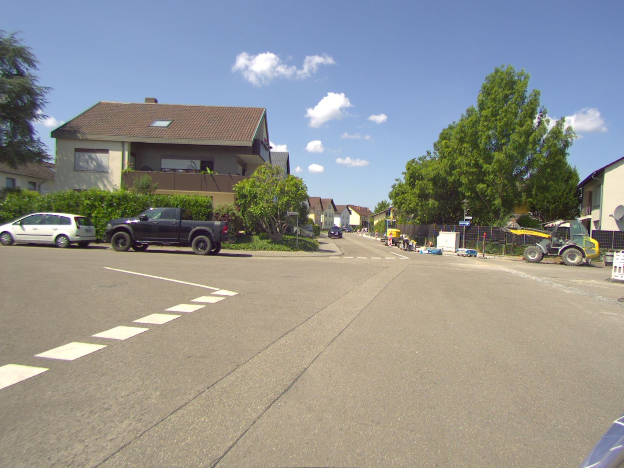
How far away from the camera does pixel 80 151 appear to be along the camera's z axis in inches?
1070

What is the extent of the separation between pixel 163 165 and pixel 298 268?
64.6 ft

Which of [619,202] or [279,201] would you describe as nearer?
[279,201]

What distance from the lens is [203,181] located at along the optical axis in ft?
86.4

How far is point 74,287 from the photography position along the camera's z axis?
8.15 m

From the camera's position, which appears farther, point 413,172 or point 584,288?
point 413,172

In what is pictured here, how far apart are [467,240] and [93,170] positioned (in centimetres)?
2844

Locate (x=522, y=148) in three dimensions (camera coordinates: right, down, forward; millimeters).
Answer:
(14963, -5864, 27333)

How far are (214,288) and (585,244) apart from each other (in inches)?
839

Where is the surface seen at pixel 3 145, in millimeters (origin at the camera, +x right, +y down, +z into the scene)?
(-19759, -5465, 24898)

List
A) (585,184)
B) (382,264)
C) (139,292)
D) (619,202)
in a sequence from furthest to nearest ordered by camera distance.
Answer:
1. (585,184)
2. (619,202)
3. (382,264)
4. (139,292)

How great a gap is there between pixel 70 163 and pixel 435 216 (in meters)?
30.6

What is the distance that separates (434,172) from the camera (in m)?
32.4

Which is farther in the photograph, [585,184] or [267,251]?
[585,184]

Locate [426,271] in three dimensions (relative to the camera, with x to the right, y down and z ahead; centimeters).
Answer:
(382, 119, 1290)

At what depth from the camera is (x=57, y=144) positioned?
89.1 feet

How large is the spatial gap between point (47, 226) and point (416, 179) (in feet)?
92.4

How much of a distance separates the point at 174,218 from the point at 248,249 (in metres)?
4.69

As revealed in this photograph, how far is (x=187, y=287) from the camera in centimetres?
830

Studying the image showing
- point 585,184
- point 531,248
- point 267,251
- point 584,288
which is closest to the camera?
point 584,288

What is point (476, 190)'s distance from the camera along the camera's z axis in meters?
32.1

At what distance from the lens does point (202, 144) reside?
28.2 metres

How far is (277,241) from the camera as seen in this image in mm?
22380
